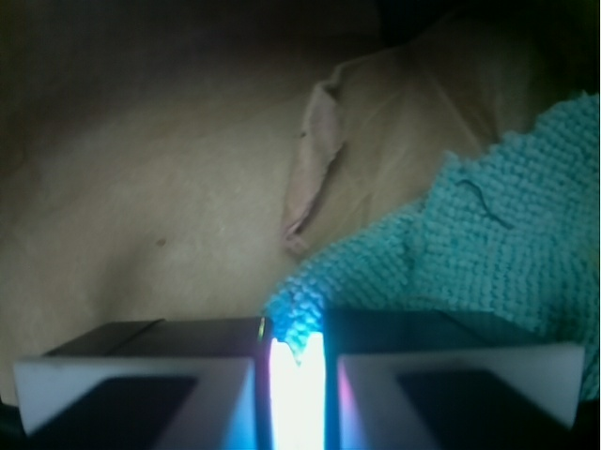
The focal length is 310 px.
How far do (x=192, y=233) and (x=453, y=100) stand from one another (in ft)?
0.23

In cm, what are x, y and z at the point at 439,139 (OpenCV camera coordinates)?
(3.6, -2.1, 7.2)

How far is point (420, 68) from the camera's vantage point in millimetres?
73

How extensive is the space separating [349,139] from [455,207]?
28 millimetres

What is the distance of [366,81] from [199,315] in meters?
0.07

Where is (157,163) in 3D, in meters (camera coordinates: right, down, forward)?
(-0.030, -0.015, 0.072)

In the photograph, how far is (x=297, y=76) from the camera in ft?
0.25

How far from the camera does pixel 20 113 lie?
0.209 ft

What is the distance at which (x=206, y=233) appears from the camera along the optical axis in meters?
0.07

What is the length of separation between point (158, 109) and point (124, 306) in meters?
0.05

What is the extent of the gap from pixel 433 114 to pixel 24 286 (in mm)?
102

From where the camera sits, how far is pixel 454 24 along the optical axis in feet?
0.23

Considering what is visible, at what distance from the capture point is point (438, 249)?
66 millimetres

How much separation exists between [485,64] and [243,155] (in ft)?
0.20

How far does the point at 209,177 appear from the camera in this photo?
72mm

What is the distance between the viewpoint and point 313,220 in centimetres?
7.1

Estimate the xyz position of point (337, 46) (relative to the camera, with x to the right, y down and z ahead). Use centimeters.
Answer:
(1.3, -4.5, 7.4)

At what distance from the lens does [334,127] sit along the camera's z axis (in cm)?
7.3
